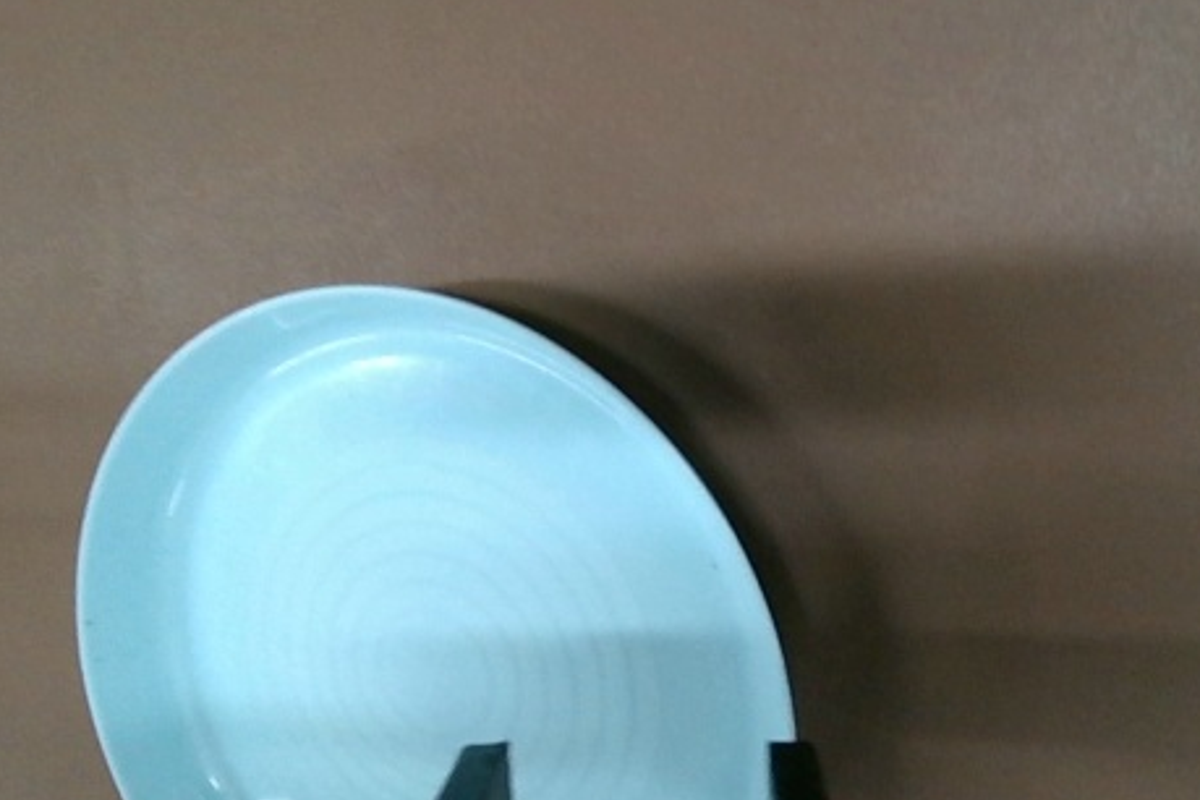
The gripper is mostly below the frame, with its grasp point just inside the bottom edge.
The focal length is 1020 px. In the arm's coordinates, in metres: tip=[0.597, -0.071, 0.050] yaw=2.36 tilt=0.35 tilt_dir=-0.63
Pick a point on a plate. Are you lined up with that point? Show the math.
Plate: at (390, 539)
Where the gripper would land: (739, 666)
Gap right in the image ≈ -0.088 m
Gap up in the image ≈ 0.020 m
Image right, in the arm's axes = (cos(yaw), sin(yaw)) = (cos(2.36), sin(2.36)) = (-0.710, 0.704)
Image up, in the arm's axes = (-sin(yaw), cos(yaw)) = (-0.704, -0.710)
Move = gap right · image right + gap up · image up = -0.088 · (-0.710, 0.704) + 0.020 · (-0.704, -0.710) = (0.048, -0.076) m
Target = tip + move = (0.597, -0.071) + (0.048, -0.076) = (0.645, -0.147) m
Length of the move = √(0.048² + (-0.076)²) = 0.090 m
Lined up (within 0.02 m)? 0.090 ≥ 0.02, so no
